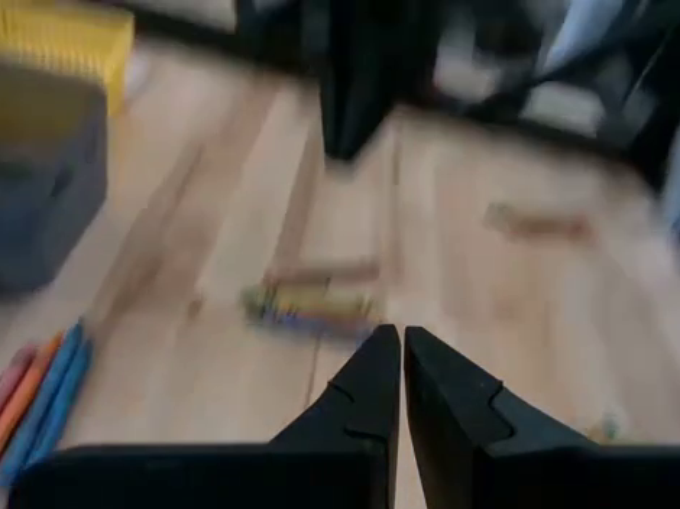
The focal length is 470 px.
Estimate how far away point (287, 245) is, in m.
0.356
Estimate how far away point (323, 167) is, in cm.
43.6
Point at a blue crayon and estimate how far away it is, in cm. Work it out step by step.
Position in the image: (19, 447)
Edge pixels: (1, 485), (81, 324)
Apparent size = √((81 - 1)² + (485 - 324)²) = 180 px
True size ≈ 8.5 cm
Depth = focal length × true size / apparent size = 470 × 8.5 / 180 = 22.2 cm
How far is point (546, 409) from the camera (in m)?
0.312
